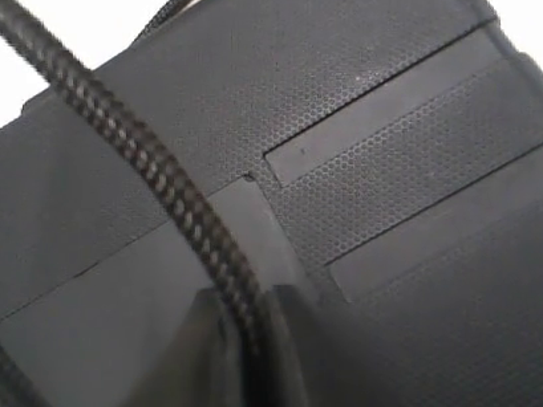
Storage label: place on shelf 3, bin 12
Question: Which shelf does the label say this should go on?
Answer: Shelf 3

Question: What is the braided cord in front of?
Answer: The braided cord is in front of a dark grey surface with dimpled and smooth areas.

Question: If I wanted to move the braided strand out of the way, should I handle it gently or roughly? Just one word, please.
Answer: Gently

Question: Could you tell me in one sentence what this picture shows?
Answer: It is a close-up of a dark grey, textured surface with smooth recessed panels and a braided cord crossing in front of it.

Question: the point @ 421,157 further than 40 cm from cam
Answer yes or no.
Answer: No

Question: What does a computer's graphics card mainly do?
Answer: It processes and produces the images shown on the screen.

